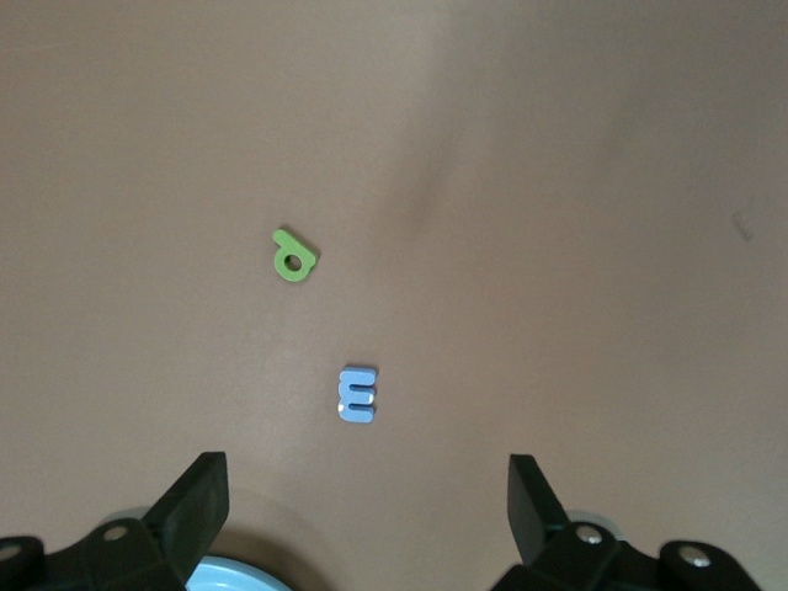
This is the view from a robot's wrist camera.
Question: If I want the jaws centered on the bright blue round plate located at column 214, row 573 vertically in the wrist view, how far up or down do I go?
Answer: Down: 16.1 centimetres

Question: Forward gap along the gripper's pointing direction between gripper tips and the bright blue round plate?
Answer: 18.1 centimetres

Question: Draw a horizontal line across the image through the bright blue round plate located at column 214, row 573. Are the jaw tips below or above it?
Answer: Above

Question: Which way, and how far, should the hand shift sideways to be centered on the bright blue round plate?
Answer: Left: 12.9 centimetres

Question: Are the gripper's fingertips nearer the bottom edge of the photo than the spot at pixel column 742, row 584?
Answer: No

